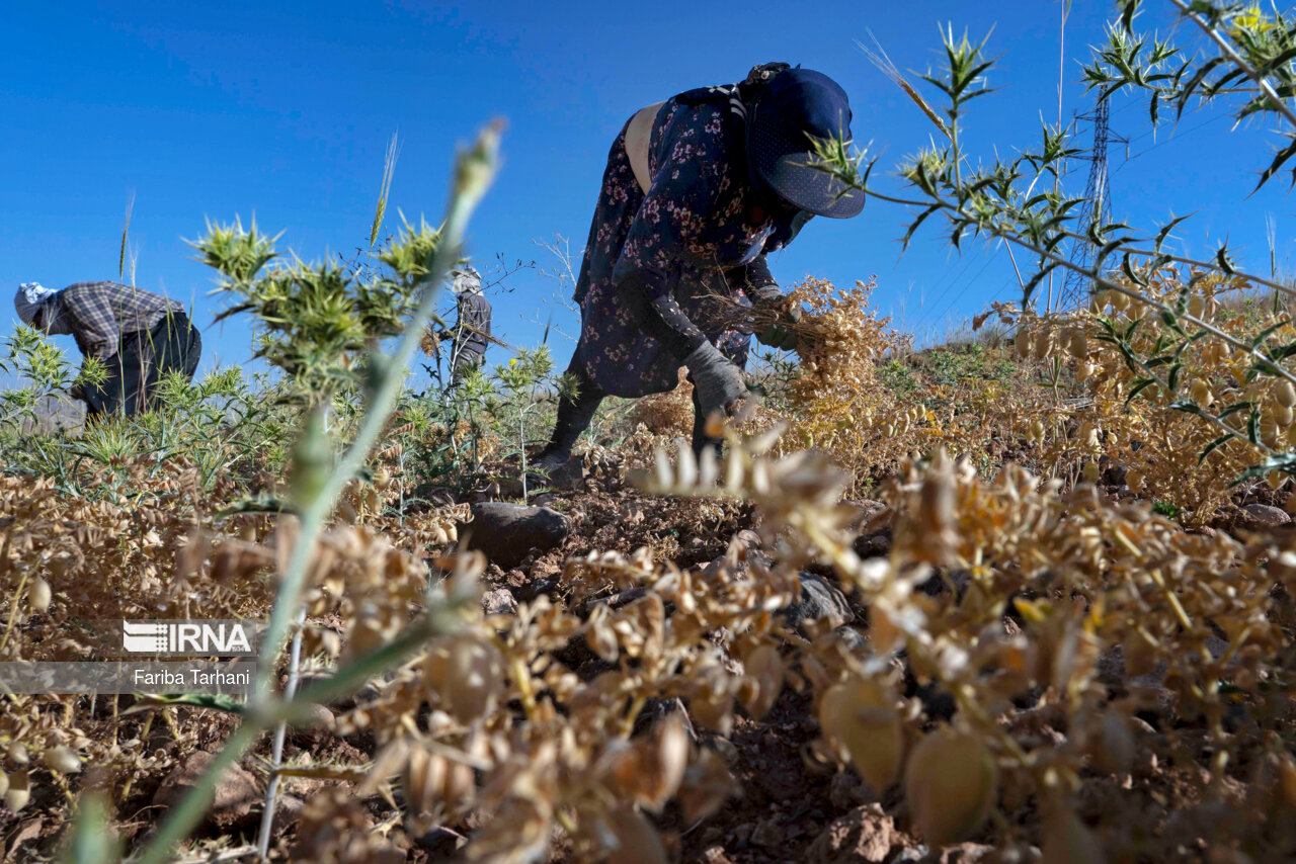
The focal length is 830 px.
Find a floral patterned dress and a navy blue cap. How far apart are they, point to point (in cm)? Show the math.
Floral patterned dress: at (667, 246), depth ≈ 178.3 cm
Navy blue cap: at (792, 144), depth ≈ 165.3 cm
Difference across the image ≈ 29.9 cm
Depth difference = 178.3 - 165.3 = 13.0 cm
Straight-line distance = √(difference across the image² + depth difference²) = √(29.9² + 13.0²) = 32.6 cm
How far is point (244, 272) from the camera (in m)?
0.610
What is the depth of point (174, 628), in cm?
83.1
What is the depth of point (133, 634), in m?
0.834
